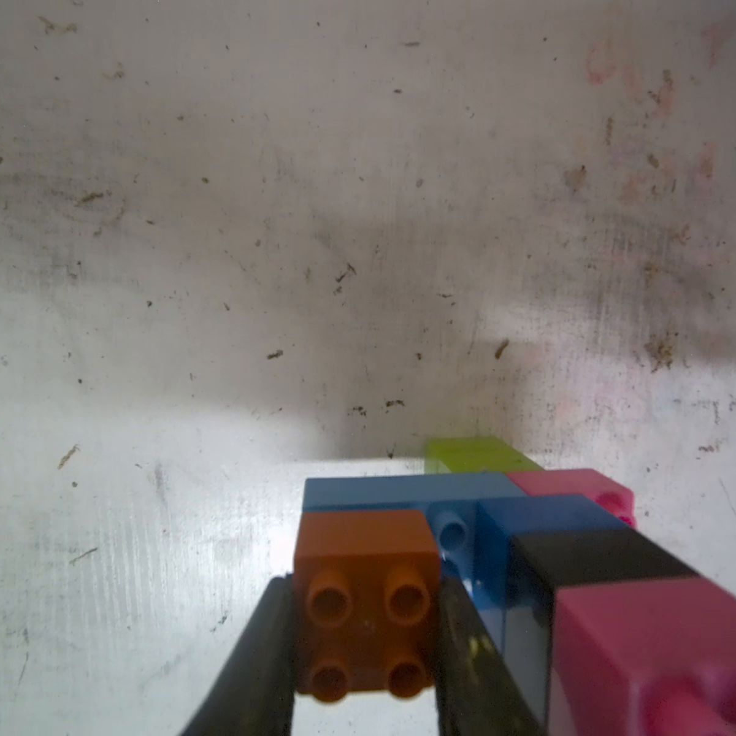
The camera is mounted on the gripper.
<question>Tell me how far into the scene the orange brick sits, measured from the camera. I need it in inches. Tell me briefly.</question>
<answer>About 3.4 inches from the camera.</answer>
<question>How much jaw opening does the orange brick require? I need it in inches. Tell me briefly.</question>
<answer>1.1 inches wide.</answer>
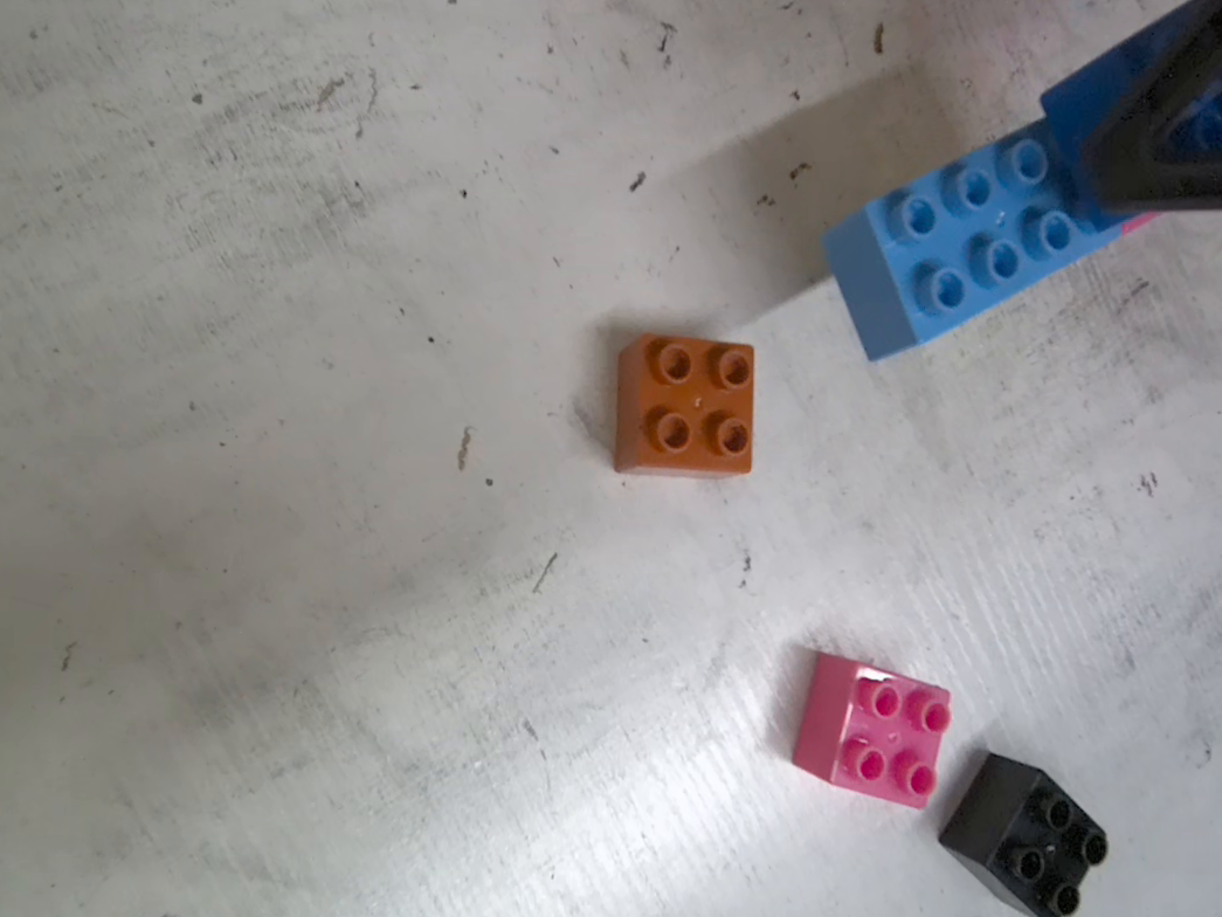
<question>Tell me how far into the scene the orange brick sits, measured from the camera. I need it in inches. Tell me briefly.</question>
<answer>About 7.8 inches from the camera.</answer>
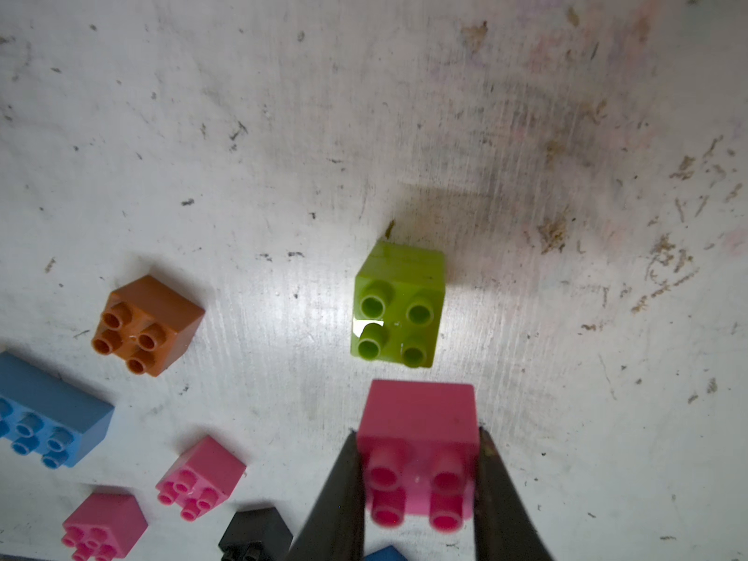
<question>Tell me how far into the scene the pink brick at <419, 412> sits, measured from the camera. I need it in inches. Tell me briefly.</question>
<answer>About 3.6 inches from the camera.</answer>
